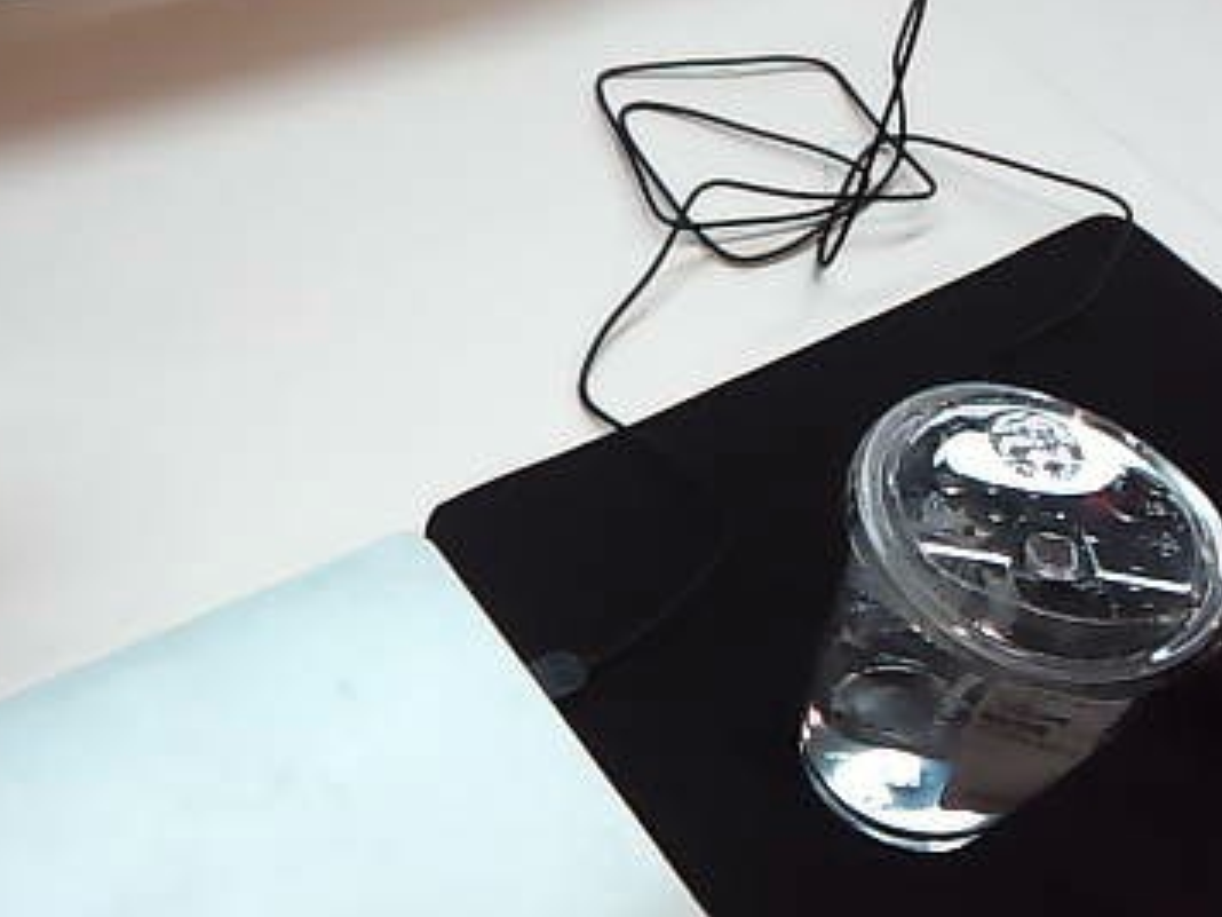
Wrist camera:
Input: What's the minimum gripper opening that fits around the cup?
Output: 0.130 meters
